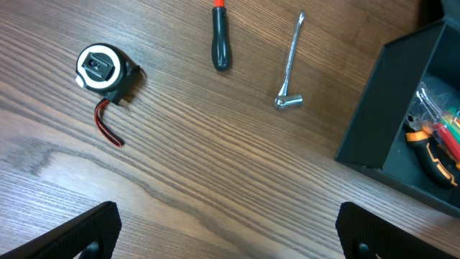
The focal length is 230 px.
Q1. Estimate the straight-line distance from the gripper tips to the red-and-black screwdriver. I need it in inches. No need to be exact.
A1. The fingertips are 9 in from the red-and-black screwdriver.

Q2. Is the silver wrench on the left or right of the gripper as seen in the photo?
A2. Right, as far as I can tell.

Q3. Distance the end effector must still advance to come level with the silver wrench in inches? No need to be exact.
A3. Around 8 in forward.

